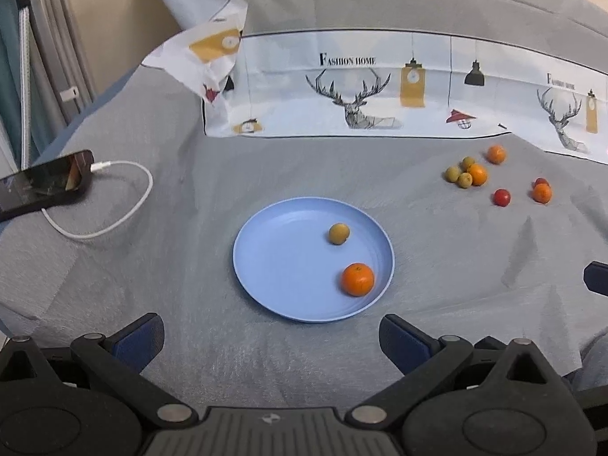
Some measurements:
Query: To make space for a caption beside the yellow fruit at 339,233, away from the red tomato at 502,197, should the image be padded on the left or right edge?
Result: left
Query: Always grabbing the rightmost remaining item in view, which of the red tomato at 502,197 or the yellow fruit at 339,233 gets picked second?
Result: the yellow fruit
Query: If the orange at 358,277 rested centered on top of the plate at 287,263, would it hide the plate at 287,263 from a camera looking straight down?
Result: no
